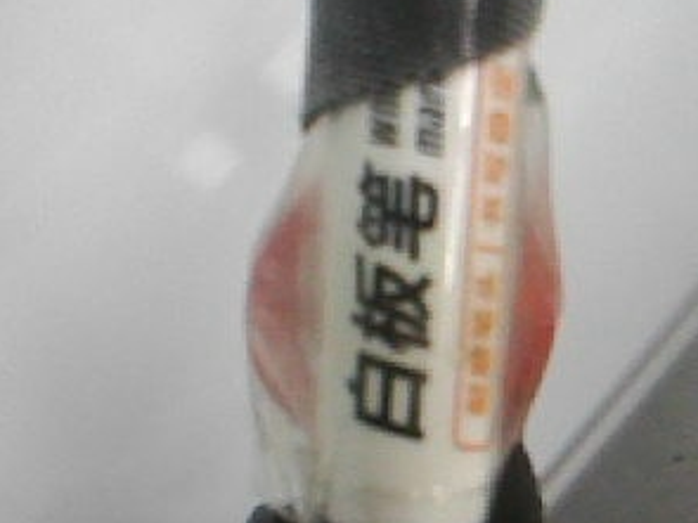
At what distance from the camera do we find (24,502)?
0.849ft

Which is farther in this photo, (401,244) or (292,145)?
(292,145)

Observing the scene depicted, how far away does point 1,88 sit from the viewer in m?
0.215

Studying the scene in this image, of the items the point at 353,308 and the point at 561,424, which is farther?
the point at 561,424

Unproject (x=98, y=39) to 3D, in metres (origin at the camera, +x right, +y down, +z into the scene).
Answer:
(-0.047, -0.041, 0.222)

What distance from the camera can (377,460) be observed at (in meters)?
0.098

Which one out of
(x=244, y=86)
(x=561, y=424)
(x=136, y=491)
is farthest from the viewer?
(x=561, y=424)

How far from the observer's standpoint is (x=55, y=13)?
215 mm

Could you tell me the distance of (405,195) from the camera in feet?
0.304

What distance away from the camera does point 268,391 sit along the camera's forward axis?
0.354 ft

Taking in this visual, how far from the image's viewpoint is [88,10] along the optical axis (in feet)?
0.716

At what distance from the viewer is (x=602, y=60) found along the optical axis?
29.9 centimetres

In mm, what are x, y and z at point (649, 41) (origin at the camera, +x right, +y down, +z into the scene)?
(79, -58, 306)

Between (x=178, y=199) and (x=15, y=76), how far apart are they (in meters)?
0.044

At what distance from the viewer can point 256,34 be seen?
0.787ft

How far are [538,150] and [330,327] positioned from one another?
0.076 feet

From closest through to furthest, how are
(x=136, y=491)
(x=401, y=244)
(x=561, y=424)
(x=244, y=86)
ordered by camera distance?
(x=401, y=244) < (x=244, y=86) < (x=136, y=491) < (x=561, y=424)

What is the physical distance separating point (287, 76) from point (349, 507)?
161 mm

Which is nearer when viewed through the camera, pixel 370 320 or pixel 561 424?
pixel 370 320

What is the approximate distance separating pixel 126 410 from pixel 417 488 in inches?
6.90

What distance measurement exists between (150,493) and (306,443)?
0.186 m

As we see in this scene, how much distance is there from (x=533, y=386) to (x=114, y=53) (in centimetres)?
14.2

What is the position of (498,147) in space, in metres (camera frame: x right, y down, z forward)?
(0.012, -0.009, 0.093)
